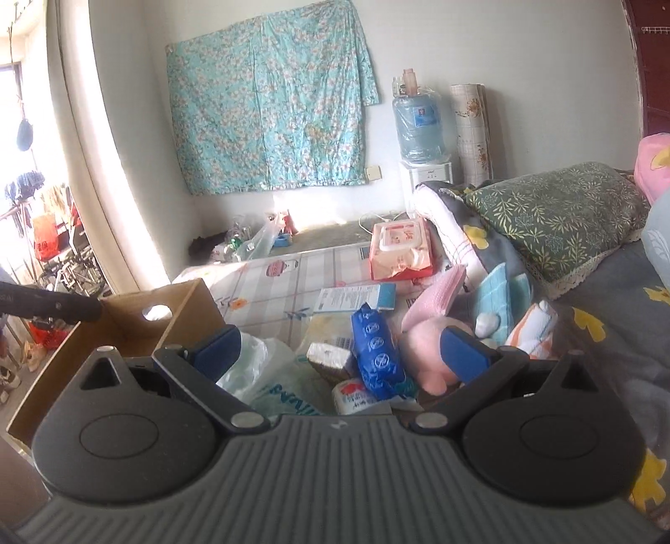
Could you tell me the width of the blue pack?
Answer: About 47 mm.
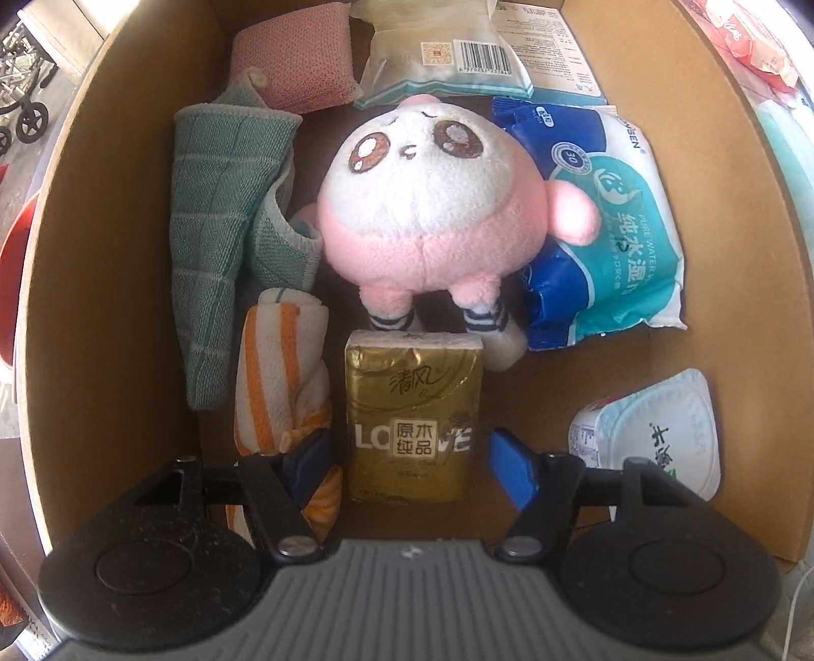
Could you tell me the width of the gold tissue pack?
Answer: About 47 mm.
